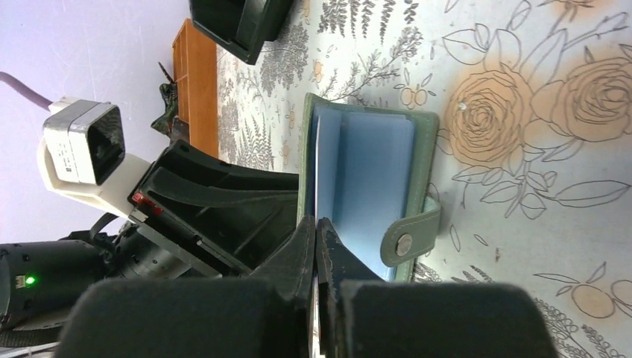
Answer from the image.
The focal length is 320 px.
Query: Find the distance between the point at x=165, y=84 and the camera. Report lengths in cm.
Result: 69.9 centimetres or so.
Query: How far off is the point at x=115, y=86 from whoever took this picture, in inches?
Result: Somewhere near 27.9 inches.
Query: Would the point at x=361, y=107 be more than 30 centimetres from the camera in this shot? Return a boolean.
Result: False
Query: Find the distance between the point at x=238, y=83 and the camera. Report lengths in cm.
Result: 45.6 centimetres.
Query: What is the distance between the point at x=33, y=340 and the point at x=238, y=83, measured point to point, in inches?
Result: I get 13.9 inches.
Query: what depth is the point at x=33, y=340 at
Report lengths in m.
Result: The camera is 0.210 metres from the point at x=33, y=340.
